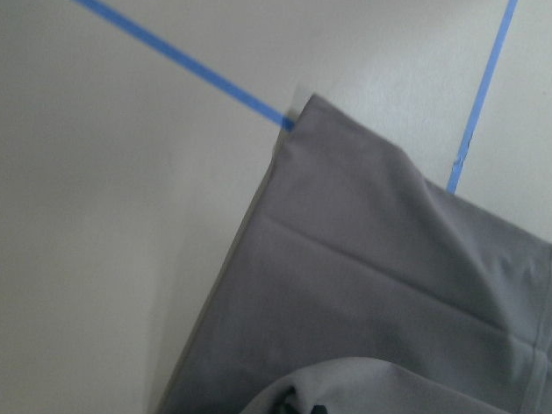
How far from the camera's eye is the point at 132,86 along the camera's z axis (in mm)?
300

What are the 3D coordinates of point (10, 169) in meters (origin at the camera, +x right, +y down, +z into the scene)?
(-0.175, -0.025, 0.268)

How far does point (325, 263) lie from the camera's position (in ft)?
1.085

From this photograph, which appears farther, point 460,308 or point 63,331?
point 460,308

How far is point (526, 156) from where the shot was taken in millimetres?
418

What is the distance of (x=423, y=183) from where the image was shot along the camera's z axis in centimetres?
37.2

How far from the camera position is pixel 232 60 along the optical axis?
32.6 centimetres

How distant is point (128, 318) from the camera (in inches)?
11.02

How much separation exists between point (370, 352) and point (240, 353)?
0.110 meters

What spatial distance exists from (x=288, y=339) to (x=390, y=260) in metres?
0.113

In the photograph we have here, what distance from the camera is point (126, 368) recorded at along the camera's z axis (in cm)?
27.6

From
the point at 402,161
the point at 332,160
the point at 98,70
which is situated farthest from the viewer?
the point at 402,161

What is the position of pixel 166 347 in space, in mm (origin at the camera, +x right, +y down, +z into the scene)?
(-77, 99, 285)

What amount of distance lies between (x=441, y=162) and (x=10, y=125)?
13.79 inches

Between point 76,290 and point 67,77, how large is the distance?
148 mm

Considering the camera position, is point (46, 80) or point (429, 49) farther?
point (429, 49)

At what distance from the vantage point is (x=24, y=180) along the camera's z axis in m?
0.270

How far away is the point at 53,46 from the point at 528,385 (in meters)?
0.497

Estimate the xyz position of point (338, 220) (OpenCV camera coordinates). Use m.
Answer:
(0.052, 0.011, 0.339)

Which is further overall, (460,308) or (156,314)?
(460,308)

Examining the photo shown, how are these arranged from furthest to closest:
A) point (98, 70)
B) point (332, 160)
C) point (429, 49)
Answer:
point (429, 49)
point (332, 160)
point (98, 70)

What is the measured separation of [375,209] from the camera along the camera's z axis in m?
0.352

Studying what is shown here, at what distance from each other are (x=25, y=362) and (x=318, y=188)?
0.239 metres
